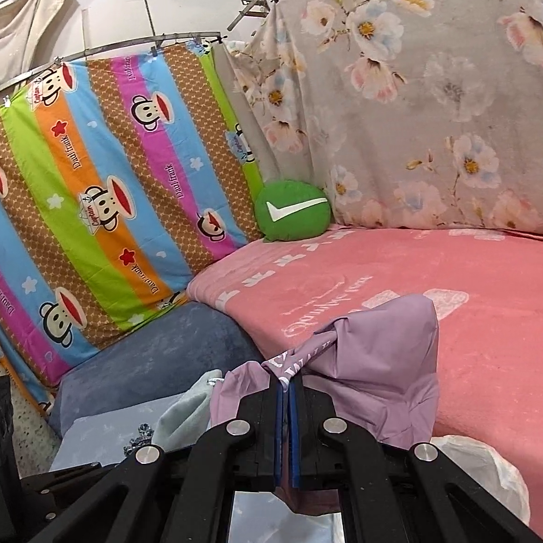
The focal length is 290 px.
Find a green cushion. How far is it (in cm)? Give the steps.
Location: (290, 209)
Edge pixels: (255, 210), (330, 210)
Size in pixels = 330 - 255 = 75 px
True size ≈ 35.3 cm
Depth = focal length * true size / size in pixels = 290 * 35.3 / 75 = 136.5 cm
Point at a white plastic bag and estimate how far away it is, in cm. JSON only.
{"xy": [474, 456], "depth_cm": 28.9}
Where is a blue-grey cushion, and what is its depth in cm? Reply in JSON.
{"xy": [163, 357], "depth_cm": 84.4}
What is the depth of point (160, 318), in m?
1.140
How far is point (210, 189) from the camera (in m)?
1.153
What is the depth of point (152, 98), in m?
0.890
